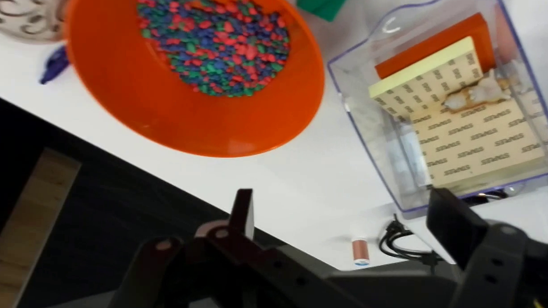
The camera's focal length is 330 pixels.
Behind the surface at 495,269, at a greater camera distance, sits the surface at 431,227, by 0.069 m.
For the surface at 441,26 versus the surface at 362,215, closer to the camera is the surface at 441,26.
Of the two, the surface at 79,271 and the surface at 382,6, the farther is the surface at 79,271.
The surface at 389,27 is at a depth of 0.265 m.
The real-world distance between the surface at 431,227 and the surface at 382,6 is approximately 0.179 m.
